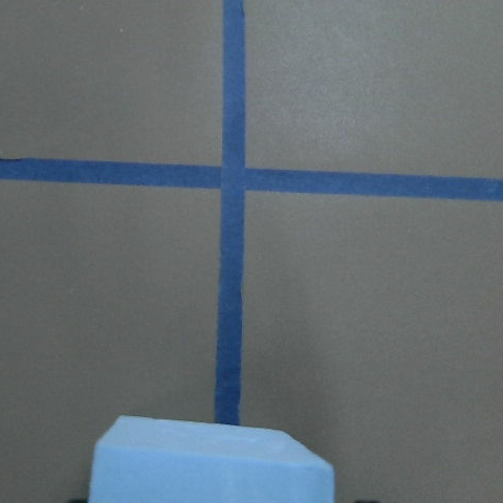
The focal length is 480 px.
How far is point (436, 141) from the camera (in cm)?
21.1
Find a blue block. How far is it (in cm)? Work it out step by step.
Pixel: (149, 460)
Edge pixels: (94, 459), (322, 459)
Apparent span = 322 − 94 = 228 px
Real span ≈ 6.2 cm
Depth = focal length × real span / apparent span = 480 × 6.2 / 228 = 13.1 cm
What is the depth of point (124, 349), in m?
0.19
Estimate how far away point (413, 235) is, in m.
0.20
